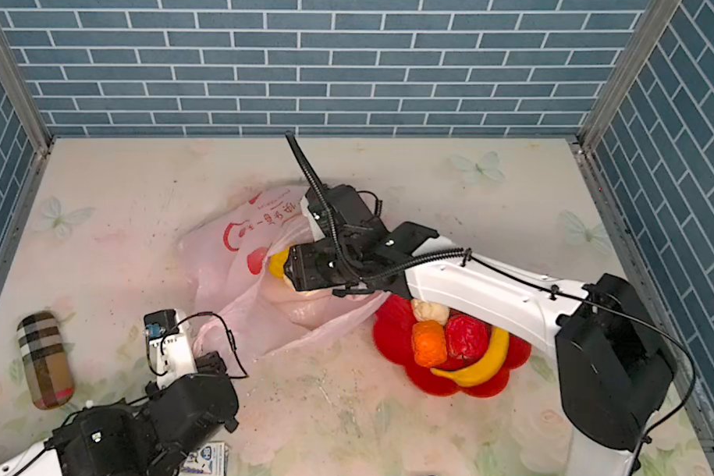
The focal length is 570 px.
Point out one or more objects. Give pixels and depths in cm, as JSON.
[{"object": "orange fruit", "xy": [428, 335], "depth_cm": 88.9}, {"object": "plaid brown cylinder case", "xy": [49, 371], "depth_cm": 87.5}]
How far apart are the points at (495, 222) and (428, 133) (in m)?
0.27
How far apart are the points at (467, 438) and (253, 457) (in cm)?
31.4
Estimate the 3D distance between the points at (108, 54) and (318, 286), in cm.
63.5
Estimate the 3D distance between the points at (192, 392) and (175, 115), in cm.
77.1
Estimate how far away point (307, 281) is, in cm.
79.1
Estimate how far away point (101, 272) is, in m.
1.02
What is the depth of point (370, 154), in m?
1.22
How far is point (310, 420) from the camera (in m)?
0.86
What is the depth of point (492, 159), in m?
1.21
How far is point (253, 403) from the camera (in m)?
0.88
